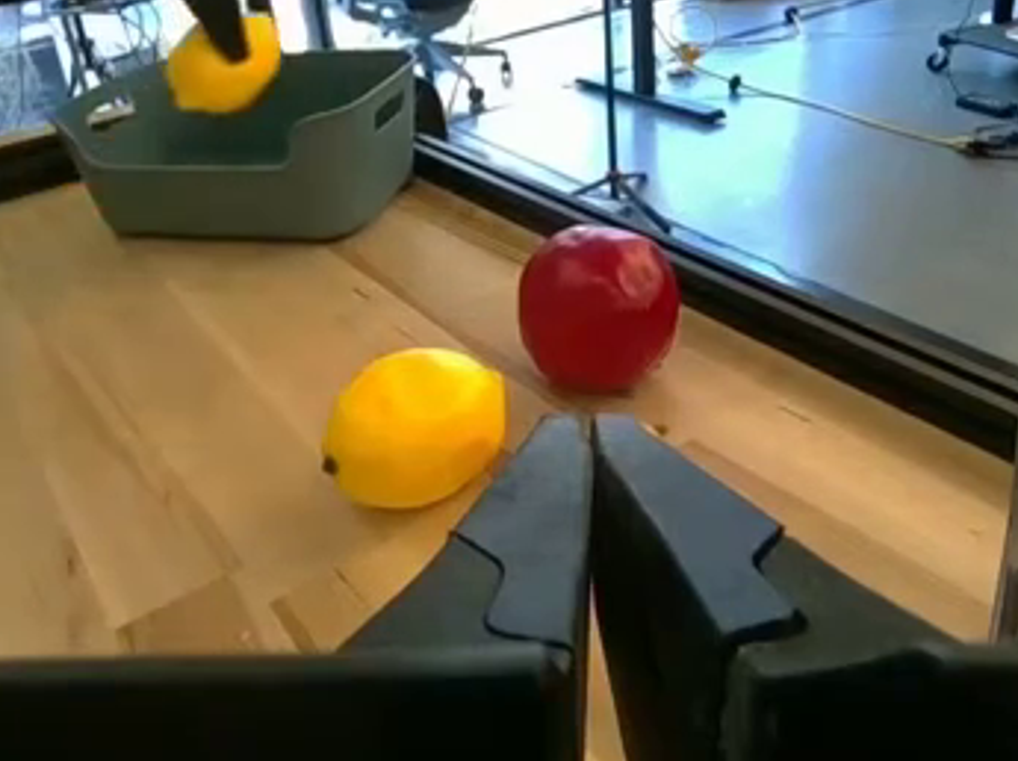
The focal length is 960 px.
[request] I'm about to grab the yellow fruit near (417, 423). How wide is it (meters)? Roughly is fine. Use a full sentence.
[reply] Edge to edge, the yellow fruit near (417, 423) spans 0.06 m.
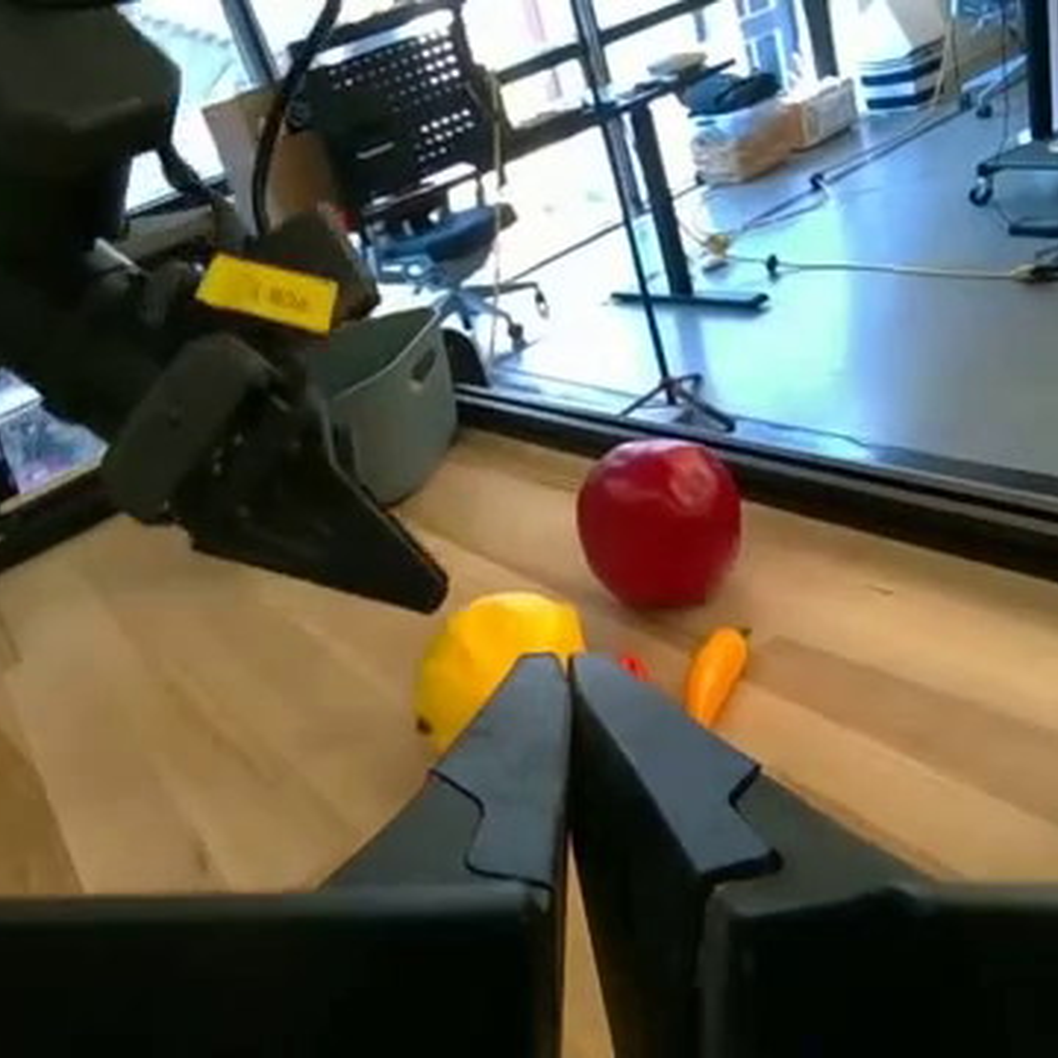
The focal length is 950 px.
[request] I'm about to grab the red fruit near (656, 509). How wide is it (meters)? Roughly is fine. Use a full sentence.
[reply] Edge to edge, the red fruit near (656, 509) spans 0.06 m.
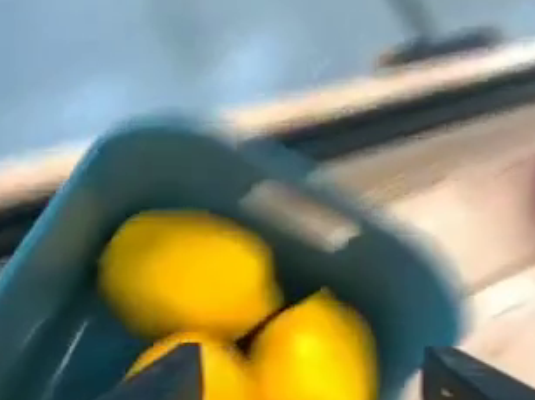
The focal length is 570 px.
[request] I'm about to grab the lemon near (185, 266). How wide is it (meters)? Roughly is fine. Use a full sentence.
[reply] Edge to edge, the lemon near (185, 266) spans 0.07 m.
